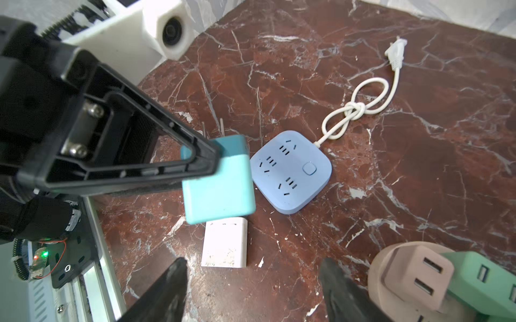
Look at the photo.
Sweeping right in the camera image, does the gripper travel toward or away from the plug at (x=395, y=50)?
Toward.
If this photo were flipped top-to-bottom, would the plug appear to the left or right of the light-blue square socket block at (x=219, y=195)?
Right.
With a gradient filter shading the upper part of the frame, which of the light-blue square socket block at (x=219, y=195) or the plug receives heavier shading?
The plug.
